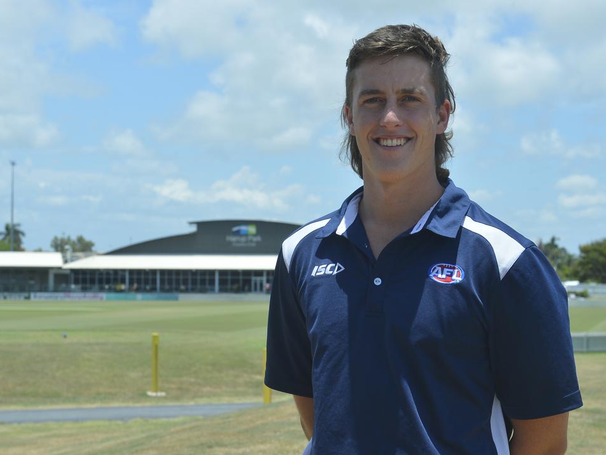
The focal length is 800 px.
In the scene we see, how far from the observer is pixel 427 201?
2.74 meters

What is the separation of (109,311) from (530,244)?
57.8m

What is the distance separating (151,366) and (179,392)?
277cm

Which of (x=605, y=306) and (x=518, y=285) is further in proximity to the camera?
(x=605, y=306)

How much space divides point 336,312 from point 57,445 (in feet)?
36.1

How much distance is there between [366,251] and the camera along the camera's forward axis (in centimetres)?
262

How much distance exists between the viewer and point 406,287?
249 cm

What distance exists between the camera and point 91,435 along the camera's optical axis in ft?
44.8

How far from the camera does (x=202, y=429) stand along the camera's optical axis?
37.3 feet

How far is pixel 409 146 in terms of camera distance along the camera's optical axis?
2.66 m

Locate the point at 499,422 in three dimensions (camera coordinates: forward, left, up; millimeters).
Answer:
(2531, -622, -618)

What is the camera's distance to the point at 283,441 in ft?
31.1

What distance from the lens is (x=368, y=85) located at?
2.69 m

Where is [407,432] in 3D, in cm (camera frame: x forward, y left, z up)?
(243, -32, -62)

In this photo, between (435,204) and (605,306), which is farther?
(605,306)

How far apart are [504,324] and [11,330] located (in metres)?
34.3

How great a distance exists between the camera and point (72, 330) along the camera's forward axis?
34881 millimetres

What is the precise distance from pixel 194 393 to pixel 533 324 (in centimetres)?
1942

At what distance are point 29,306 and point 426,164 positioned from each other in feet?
225

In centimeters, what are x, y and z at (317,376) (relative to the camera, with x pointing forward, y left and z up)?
(266, -5, -49)
